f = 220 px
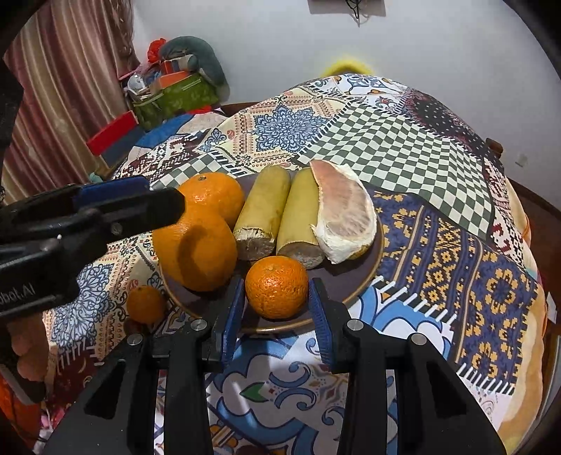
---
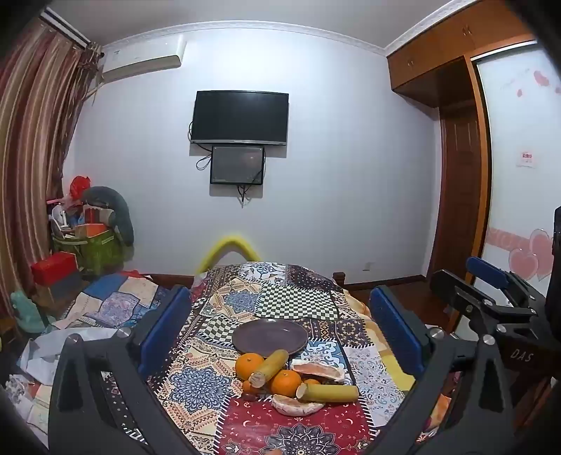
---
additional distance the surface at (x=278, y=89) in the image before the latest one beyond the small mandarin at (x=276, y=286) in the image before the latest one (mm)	1107
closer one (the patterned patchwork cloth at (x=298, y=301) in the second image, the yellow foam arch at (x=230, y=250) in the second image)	patterned patchwork cloth
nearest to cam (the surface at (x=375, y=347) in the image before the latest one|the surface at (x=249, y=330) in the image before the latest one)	surface at (x=375, y=347) in the image before the latest one
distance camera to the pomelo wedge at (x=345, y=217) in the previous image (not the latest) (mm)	147
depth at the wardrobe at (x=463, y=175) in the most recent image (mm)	1497
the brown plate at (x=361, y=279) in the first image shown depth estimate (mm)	130
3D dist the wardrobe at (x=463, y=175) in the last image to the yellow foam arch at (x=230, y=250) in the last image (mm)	2289
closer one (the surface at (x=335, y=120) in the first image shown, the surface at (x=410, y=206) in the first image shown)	surface at (x=410, y=206) in the first image shown
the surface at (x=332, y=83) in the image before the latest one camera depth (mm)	355
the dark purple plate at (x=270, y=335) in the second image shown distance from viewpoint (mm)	522
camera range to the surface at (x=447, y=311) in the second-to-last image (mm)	113
